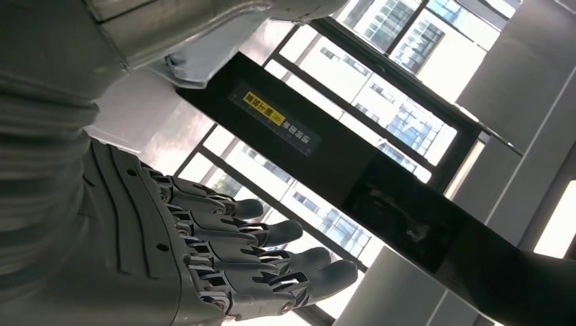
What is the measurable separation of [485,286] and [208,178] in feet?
6.948

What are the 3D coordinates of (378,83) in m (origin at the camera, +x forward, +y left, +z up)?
(2.642, -0.827, 0.750)

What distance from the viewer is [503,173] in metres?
2.318

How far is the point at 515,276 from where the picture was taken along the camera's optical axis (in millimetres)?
530

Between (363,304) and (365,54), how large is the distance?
2.093 m

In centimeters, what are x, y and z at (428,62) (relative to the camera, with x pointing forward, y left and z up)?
(265.4, -129.9, 94.9)

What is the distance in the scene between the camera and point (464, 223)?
0.559 metres

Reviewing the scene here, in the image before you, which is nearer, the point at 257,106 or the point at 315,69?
the point at 257,106

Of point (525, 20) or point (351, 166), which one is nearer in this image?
point (351, 166)

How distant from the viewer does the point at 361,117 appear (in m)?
2.591

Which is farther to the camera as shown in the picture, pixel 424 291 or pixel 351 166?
pixel 424 291

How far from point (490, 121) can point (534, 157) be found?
0.425m

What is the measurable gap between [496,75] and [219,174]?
2.538 meters

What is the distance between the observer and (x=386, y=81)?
264.7 cm

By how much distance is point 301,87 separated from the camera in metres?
2.677

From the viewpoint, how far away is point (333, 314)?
219.0 centimetres

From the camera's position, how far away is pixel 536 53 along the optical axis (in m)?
2.538

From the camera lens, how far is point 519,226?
2193mm

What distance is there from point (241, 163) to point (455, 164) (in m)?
1.785

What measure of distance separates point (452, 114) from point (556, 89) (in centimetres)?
86.4

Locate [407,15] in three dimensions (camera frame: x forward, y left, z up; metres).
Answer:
(2.744, -1.146, 1.432)
